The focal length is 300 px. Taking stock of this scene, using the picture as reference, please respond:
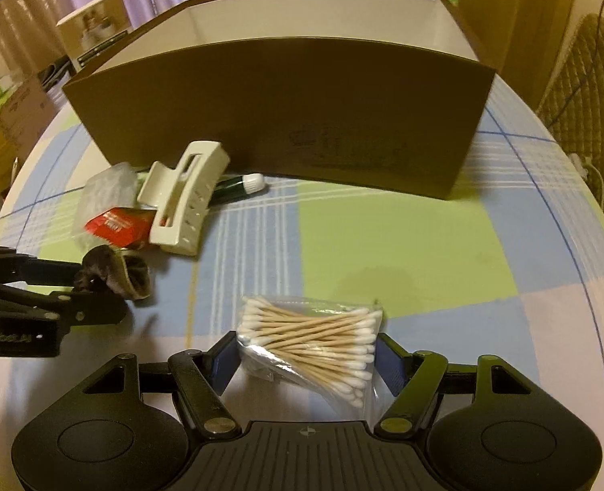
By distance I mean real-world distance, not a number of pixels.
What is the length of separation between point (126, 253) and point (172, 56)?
135 millimetres

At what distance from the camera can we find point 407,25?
0.29m

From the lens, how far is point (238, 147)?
0.740 feet

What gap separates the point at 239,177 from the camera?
9.06 inches

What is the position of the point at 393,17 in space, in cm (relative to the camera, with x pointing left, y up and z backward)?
(-11.3, 28.9, -28.5)

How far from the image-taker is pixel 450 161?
7.22 inches

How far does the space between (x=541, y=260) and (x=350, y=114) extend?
18.0 centimetres

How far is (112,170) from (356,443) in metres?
0.29

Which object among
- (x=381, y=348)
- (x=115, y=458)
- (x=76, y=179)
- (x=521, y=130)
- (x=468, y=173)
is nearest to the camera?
(x=115, y=458)

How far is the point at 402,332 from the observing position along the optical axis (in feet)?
0.55

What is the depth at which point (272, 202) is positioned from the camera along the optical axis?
0.23 meters

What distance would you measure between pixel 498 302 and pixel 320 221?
14.0cm

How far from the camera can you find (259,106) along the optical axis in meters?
0.19

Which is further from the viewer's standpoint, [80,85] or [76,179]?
[76,179]

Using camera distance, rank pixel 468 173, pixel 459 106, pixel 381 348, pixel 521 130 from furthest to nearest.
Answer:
pixel 521 130 > pixel 468 173 > pixel 459 106 > pixel 381 348

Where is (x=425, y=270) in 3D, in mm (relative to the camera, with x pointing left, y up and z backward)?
(-82, -16, -188)

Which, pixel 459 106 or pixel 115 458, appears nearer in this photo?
pixel 115 458

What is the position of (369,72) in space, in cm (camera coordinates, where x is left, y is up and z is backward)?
(-3.7, 9.8, -14.6)

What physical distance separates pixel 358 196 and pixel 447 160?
7.4 cm

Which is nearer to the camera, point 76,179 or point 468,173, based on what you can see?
point 468,173

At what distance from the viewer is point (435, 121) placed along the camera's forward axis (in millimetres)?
161

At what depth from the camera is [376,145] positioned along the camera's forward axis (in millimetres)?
193

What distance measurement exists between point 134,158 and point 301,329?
0.25 metres
